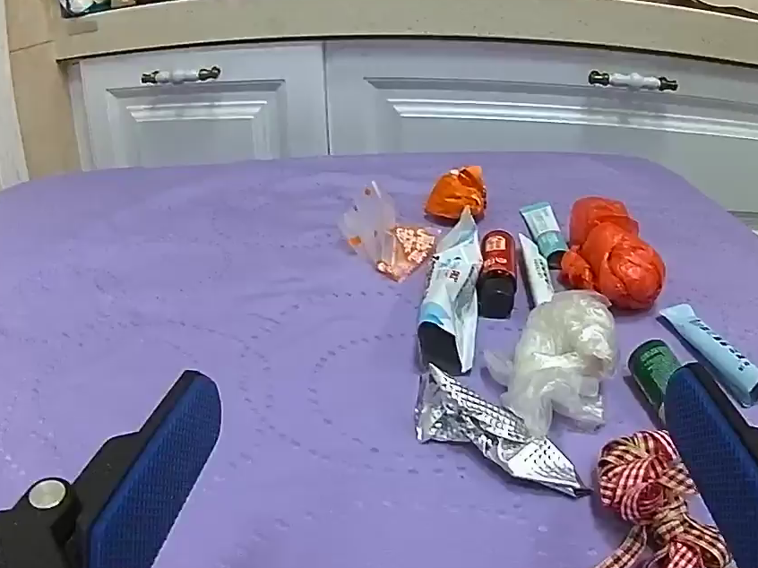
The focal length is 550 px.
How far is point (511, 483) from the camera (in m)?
0.206
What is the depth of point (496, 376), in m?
0.257
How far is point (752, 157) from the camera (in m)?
0.699
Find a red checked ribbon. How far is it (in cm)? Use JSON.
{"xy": [644, 480], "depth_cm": 17.9}
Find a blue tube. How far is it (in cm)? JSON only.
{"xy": [734, 371], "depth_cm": 24.7}
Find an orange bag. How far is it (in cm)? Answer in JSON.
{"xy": [460, 189], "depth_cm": 41.3}
